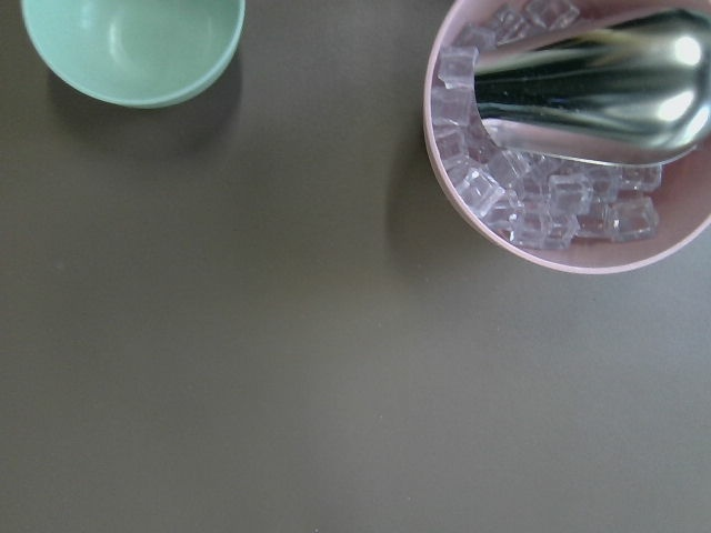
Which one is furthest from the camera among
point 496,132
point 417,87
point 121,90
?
point 417,87

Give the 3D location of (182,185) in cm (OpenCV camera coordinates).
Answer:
(-12.7, -5.8, 37.5)

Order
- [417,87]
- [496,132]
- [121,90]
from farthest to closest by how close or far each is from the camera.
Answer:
[417,87] > [121,90] > [496,132]

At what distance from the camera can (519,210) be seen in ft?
1.117

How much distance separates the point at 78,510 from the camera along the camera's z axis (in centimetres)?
36.7

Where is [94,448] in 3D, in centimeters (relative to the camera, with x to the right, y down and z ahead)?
(-18.8, 13.2, 36.8)

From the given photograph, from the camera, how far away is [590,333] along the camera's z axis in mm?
396

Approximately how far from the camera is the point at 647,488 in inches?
15.65

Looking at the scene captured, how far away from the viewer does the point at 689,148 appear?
305 millimetres

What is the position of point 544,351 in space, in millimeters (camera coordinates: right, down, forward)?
(144, 66, 393)

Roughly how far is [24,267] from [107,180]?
0.278ft

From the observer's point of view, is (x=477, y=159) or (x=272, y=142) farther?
(x=272, y=142)

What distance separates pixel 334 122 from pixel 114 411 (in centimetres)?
26.5

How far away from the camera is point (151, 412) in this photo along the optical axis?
1.219 ft

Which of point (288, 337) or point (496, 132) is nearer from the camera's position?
point (496, 132)

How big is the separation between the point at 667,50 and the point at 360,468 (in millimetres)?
334

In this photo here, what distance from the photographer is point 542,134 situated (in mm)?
307

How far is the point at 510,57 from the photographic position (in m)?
0.311

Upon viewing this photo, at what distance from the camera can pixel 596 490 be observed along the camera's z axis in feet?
1.294

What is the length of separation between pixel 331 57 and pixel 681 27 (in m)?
0.224

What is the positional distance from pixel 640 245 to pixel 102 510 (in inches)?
16.27

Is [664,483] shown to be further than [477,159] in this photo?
Yes

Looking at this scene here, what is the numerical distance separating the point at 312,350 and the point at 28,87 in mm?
280
